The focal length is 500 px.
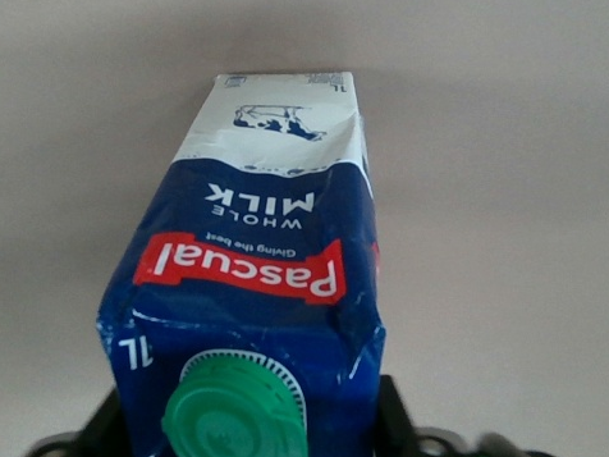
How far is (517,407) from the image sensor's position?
0.399 meters

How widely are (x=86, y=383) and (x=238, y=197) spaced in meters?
0.301

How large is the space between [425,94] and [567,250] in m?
0.145

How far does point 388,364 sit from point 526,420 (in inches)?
5.18

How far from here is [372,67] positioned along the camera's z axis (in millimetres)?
267

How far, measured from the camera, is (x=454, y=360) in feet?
1.227

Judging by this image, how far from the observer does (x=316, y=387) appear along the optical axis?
0.112 metres

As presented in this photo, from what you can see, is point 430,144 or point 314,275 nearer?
point 314,275

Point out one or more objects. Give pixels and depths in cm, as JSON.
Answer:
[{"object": "green cap", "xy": [237, 421], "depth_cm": 10.9}]

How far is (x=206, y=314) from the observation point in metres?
0.115

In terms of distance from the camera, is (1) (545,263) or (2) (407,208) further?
(1) (545,263)

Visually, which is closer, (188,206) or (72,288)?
(188,206)

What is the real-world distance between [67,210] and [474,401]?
1.087 feet

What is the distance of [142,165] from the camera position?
0.294 metres

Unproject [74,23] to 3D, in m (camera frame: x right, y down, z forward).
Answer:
(-0.122, -0.109, 0.254)

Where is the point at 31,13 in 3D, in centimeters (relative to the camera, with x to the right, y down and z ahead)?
(-14.4, -11.4, 25.1)

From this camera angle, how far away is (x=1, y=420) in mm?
409

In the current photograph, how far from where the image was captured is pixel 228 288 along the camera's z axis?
0.405ft
